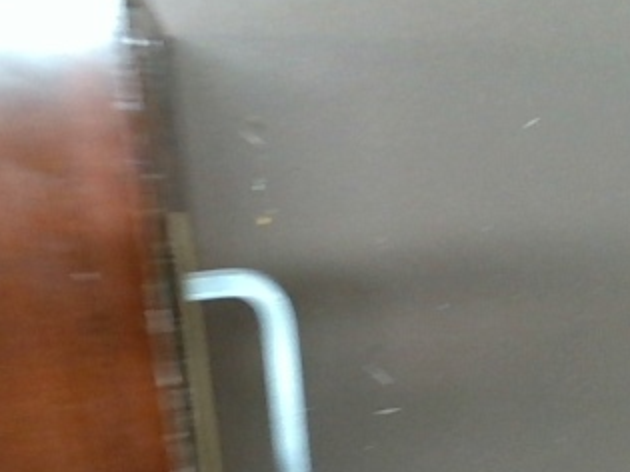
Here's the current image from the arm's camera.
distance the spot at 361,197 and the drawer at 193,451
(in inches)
8.8 in.
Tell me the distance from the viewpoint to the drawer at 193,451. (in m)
0.204 m.
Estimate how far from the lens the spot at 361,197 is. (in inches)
16.0 in.
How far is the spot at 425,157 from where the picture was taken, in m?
0.407 m.
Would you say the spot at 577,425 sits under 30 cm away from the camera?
No.
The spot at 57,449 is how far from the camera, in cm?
19.5 cm.
